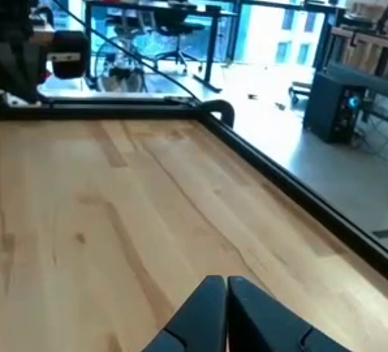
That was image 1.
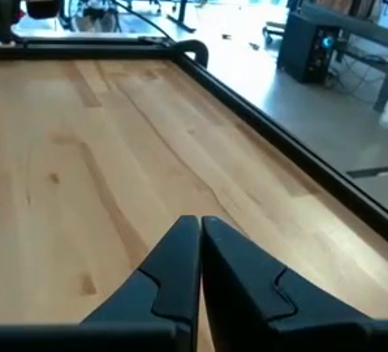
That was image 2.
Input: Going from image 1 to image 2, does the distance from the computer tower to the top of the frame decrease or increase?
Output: decrease
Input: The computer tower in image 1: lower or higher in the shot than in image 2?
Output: lower
